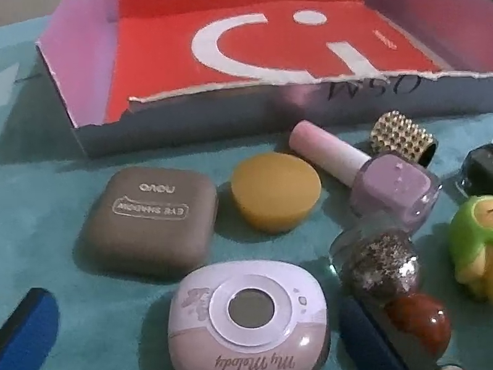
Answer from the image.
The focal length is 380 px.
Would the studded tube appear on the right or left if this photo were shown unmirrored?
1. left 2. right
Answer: 2.
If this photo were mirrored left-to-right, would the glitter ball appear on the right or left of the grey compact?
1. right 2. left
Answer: 2.
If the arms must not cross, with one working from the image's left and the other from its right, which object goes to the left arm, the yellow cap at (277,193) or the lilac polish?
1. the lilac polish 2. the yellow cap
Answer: 2.
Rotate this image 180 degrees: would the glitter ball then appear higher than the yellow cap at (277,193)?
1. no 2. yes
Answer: 2.
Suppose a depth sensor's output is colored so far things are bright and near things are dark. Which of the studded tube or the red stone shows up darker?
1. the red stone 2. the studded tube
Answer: 1.
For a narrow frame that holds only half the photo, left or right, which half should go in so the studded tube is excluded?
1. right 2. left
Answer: 2.
